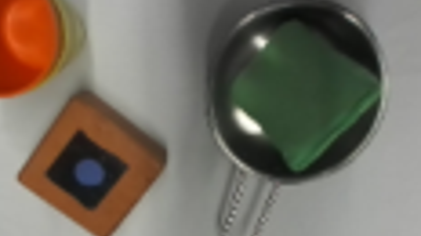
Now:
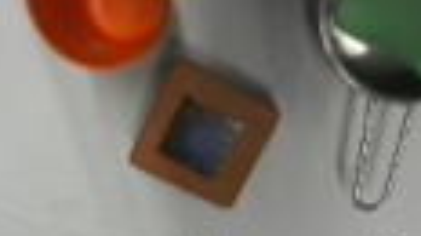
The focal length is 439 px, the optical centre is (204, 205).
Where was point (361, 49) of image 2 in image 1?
[245, 122]
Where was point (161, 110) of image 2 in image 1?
[54, 139]
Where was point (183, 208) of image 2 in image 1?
[68, 230]
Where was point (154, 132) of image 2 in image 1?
[44, 157]
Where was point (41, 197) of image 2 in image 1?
out of view
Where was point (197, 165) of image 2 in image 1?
[81, 195]
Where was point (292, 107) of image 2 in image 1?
[183, 159]
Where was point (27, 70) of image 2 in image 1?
out of view
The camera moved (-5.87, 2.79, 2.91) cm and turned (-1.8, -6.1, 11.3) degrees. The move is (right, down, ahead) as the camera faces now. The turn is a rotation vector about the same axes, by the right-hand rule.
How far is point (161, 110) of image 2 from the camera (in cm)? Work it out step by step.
In image 1: (54, 139)
Lens distortion: small
Without the rotation = (54, 139) rotated by (1.8, 6.1, -11.3) degrees = (93, 153)
Parallax in x = 93 - 161 = -68 px
Pixels from centre = 93 - 204 = -111 px
Depth = (focal length * move right - pixels from centre * move ahead) / parallax = (439 * (-5.87) - (-111) * 2.91) / (-68) = (-2576.93 - (-323.01)) / (-68) = -2253.92 / (-68) = 33.1 cm
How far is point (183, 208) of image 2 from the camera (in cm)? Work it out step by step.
In image 1: (68, 230)
Lens distortion: small
Without the rotation = (68, 230) rotated by (1.8, 6.1, -11.3) degrees = (124, 237)
Parallax in x = 124 - 183 = -59 px
Pixels from centre = 124 - 204 = -80 px
Depth = (focal length * move right - pixels from centre * move ahead) / parallax = (439 * (-5.87) - (-80) * 2.91) / (-59) = (-2576.93 - (-232.8)) / (-59) = -2344.13 / (-59) = 39.7 cm
